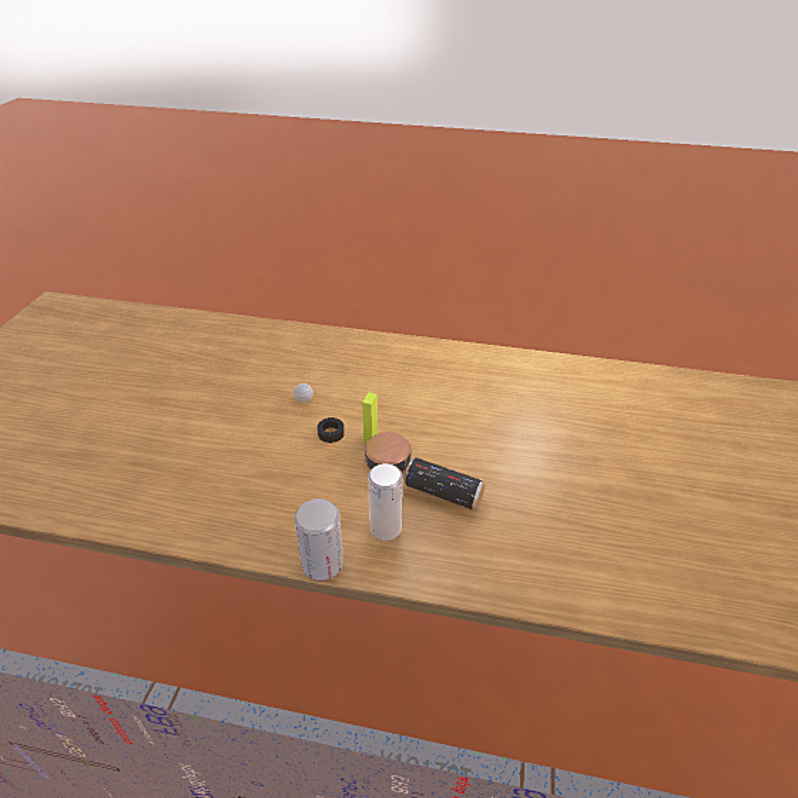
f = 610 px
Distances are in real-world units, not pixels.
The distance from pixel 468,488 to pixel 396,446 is 16.5cm.
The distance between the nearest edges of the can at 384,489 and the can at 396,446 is 9.2cm.
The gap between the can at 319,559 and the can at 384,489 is 6.0cm.
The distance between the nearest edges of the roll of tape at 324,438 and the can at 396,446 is 6.4cm.
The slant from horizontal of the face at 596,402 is 0 degrees.
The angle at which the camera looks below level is 40 degrees.
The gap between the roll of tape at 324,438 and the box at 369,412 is 4.4cm.
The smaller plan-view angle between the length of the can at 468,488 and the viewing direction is 65 degrees.
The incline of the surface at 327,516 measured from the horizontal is 1 degree.
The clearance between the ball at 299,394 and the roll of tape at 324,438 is 7.3cm.
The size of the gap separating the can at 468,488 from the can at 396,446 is 1.6cm.
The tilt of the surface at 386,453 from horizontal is 1 degree.
